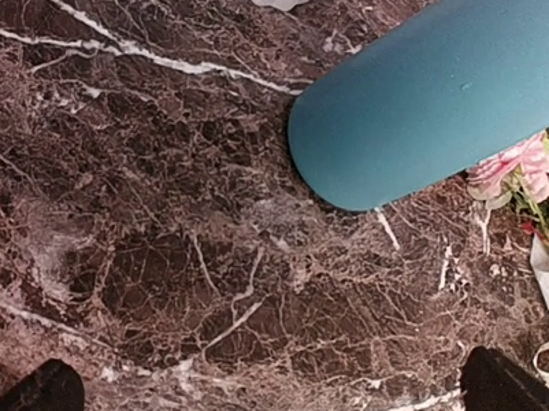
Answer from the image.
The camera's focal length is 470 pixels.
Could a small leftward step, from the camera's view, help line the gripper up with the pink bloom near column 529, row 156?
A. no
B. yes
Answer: A
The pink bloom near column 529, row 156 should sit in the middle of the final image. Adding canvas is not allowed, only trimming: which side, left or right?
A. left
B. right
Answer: A
